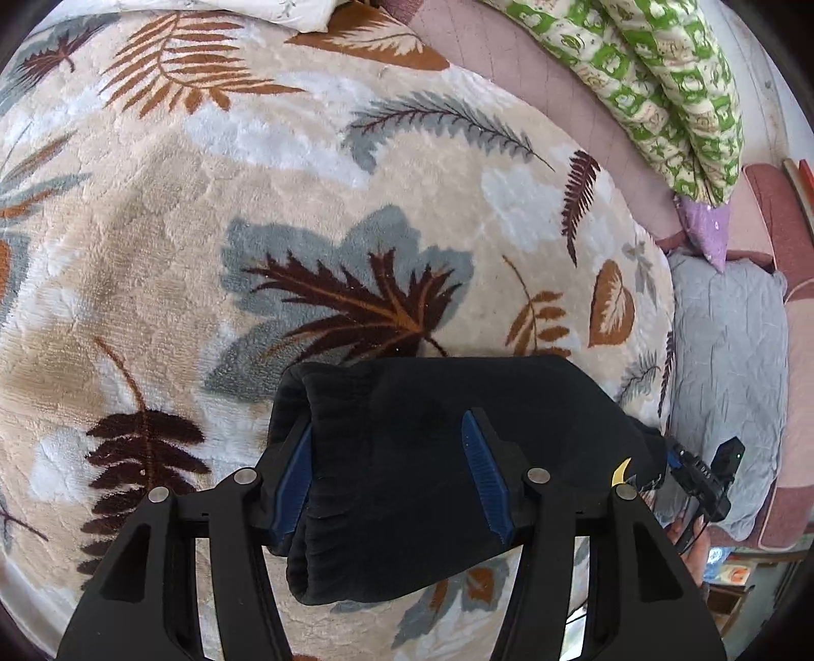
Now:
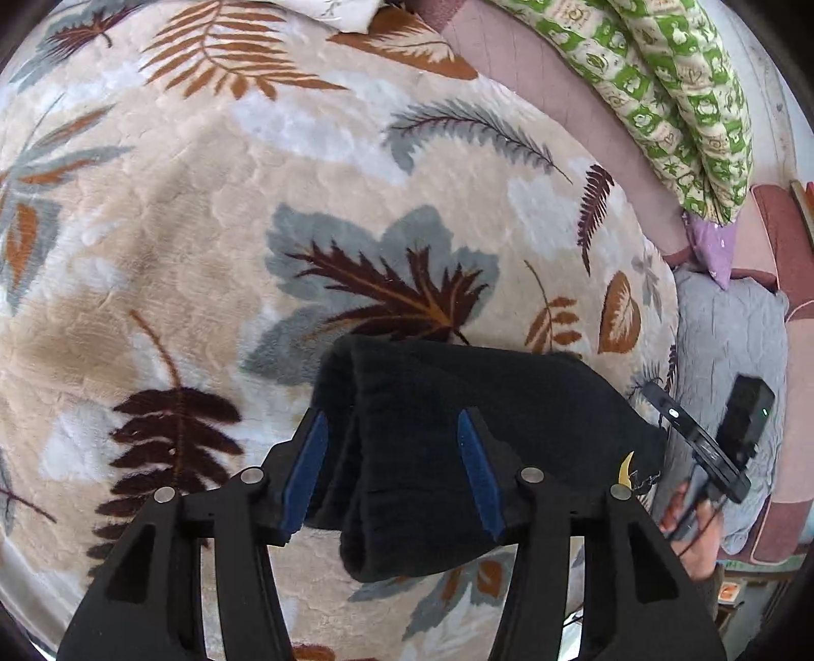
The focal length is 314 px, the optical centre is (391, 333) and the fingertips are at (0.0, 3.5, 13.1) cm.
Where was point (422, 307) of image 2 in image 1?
[387, 314]
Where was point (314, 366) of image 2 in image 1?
[274, 382]
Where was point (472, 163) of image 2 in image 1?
[441, 157]
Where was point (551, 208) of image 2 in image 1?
[532, 198]
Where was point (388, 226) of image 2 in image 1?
[349, 231]
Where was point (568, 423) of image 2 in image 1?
[556, 423]
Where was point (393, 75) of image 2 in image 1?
[355, 71]
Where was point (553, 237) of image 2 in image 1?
[534, 228]
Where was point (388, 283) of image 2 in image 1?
[350, 291]
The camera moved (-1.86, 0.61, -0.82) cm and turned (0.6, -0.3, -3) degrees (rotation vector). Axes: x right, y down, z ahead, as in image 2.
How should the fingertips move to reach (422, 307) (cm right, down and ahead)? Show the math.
In image 1: (387, 314)
Lens distortion: small
With the camera's turn undone = (387, 314) rotated by (-0.6, 0.3, 3) degrees = (390, 317)
Shift in x = 390 - 422 = -32 px
Pixels from centre = 390 - 391 = -1 px
Depth = (focal length · move right - pixels from centre · move ahead) / shift = (314 · (-1.86) - (-1) · (-0.82)) / (-32) = (-584.04 - 0.82) / (-32) = -584.86 / (-32) = 18.3 cm
Right of the camera = (x - centre x) · depth / focal length = (422 - 391) · 18.3 / 314 = 1.8 cm
Down from the camera = (y - centre y) · depth / focal length = (307 - 333) · 18.3 / 314 = -1.5 cm
Offset = (right, down, depth) - fingertips = (1.8, -1.5, 18.3) - (0.0, 3.5, 13.1) = (1.8, -5.0, 5.2) cm
Between the fingers? no
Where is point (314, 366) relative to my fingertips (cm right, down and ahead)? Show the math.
In image 1: (274, 382)
Lens distortion: too large to triangulate
Estimated depth ≈ 14.8 cm
Right of the camera ≈ -3.8 cm
Down from the camera ≈ 1.6 cm
Offset = (right, down, depth) - fingertips = (-3.8, 1.6, 14.8) - (0.0, 3.5, 13.1) = (-3.8, -1.9, 1.7) cm
Between the fingers? no
